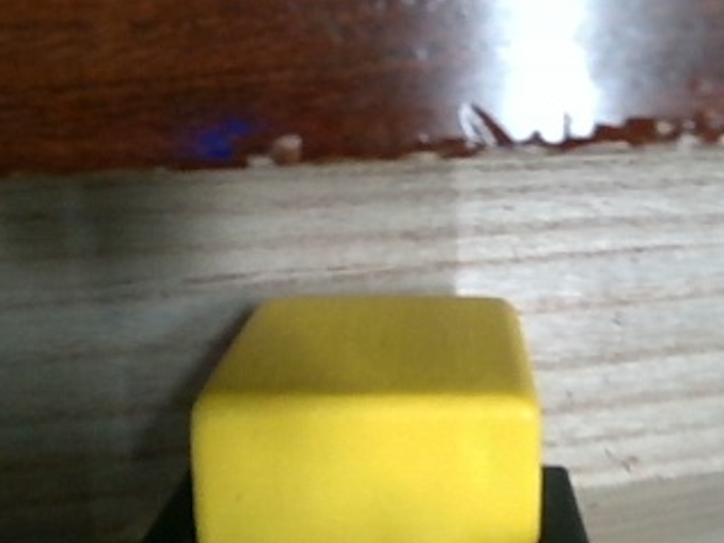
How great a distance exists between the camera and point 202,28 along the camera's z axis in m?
0.10

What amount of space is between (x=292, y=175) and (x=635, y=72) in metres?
0.10

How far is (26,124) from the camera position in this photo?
9.9cm

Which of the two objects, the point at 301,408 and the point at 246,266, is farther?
the point at 246,266

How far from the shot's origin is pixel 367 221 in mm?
189

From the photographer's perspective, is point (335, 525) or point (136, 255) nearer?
point (335, 525)

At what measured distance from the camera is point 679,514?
194 millimetres

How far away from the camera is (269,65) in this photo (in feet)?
0.33

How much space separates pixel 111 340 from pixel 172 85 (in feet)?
0.33

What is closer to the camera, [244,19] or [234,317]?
[244,19]

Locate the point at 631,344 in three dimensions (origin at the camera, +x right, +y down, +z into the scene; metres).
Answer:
(0.062, 0.017, 0.201)

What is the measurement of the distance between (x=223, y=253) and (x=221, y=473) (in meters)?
0.06

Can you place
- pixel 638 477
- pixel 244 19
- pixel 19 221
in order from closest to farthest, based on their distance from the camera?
1. pixel 244 19
2. pixel 19 221
3. pixel 638 477

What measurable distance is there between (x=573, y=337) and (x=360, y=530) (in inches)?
3.29

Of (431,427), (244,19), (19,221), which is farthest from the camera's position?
(19,221)

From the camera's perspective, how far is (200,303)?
0.19m

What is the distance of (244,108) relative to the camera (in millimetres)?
100

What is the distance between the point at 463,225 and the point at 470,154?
0.09 metres

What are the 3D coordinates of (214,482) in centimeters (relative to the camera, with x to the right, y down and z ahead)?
(-2.1, 3.0, 13.5)

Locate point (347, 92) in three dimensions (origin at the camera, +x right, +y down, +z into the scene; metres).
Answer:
(-0.002, -0.021, 0.101)

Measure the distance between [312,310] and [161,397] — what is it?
0.131ft

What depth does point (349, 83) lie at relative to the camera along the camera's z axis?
0.10 meters

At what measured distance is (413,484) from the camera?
0.13 meters
